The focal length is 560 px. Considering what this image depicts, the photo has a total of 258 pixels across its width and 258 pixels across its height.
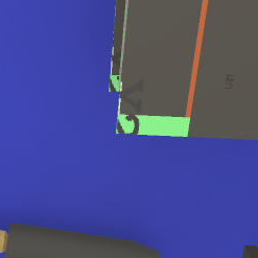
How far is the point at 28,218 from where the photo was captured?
140 mm

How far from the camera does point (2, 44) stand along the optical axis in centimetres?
12.1

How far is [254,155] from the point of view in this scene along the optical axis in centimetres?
13.8

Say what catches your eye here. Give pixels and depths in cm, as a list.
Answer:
- plug (67, 251): 13.4 cm

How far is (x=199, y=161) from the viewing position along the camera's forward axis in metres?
0.138
